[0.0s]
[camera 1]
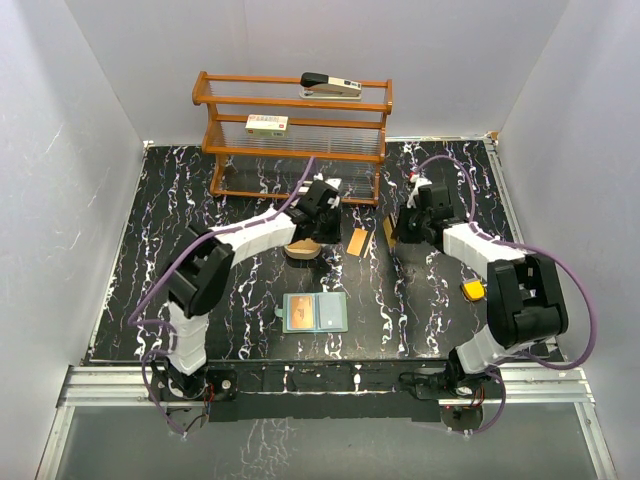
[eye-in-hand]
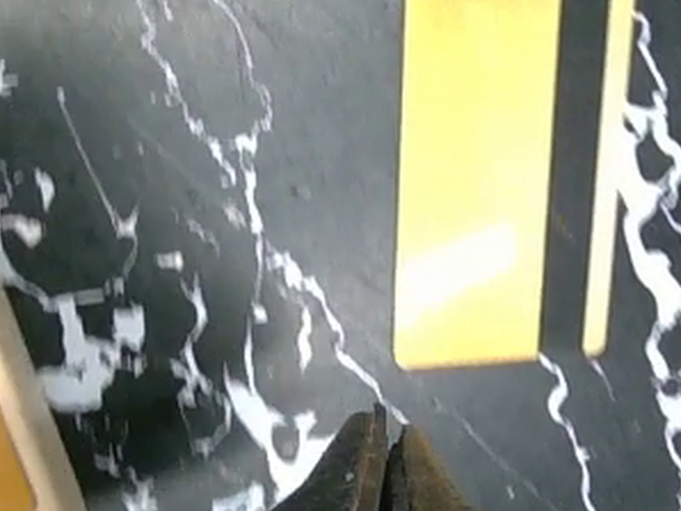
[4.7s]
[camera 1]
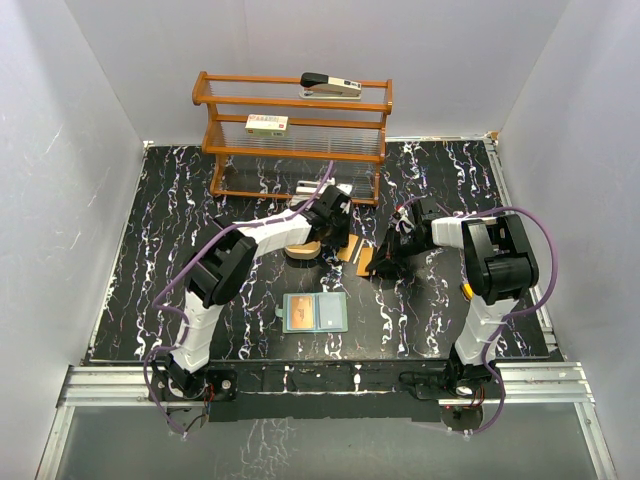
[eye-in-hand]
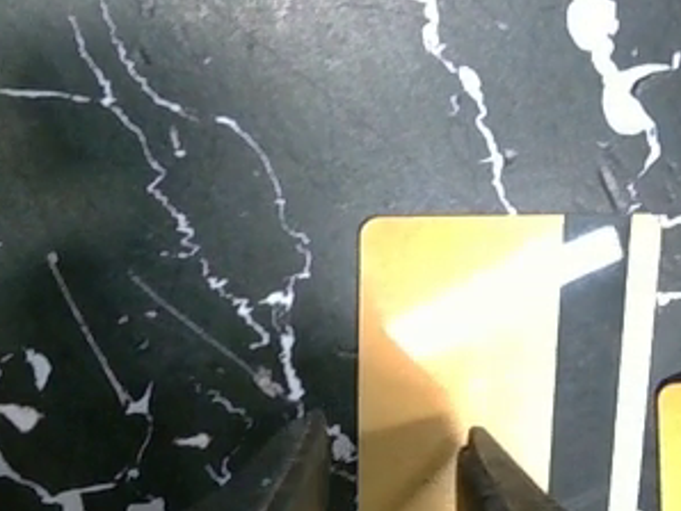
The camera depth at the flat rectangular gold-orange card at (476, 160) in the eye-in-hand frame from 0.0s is 19.4 cm.
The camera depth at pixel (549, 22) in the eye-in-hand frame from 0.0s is 19.4 cm.
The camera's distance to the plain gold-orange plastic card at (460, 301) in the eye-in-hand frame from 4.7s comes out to 15.0 cm.
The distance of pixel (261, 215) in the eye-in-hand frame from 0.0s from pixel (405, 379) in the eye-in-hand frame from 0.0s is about 4.9 cm.
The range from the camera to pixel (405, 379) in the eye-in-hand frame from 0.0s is 19.8 cm.
